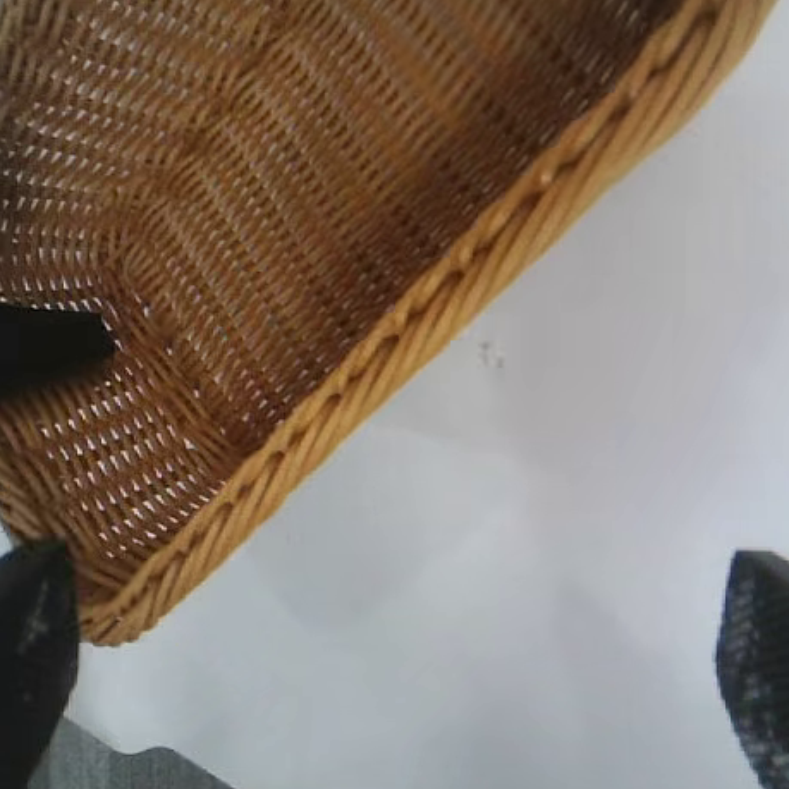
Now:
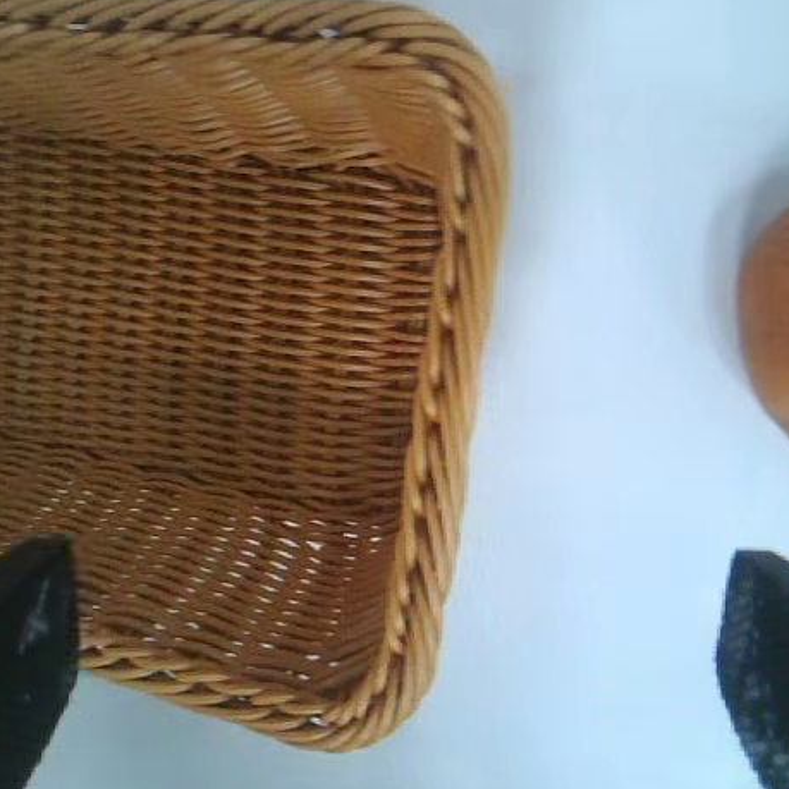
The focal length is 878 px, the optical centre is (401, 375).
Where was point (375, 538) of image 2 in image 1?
hidden
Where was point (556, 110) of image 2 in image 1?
out of view
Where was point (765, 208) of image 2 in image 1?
out of view
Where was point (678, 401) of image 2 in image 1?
out of view
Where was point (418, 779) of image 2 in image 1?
out of view
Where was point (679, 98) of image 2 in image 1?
out of view
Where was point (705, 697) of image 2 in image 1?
out of view
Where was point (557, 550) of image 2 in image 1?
out of view
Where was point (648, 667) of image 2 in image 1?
out of view
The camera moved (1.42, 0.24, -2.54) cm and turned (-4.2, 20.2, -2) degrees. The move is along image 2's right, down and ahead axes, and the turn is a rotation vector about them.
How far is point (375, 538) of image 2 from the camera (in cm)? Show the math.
Same point in image 1: hidden, so can't triangulate
Depth by eye ≈ 31.1 cm
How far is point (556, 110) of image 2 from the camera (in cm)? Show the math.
Same point in image 1: out of view, so can't triangulate
Depth by eye ≈ 28.5 cm
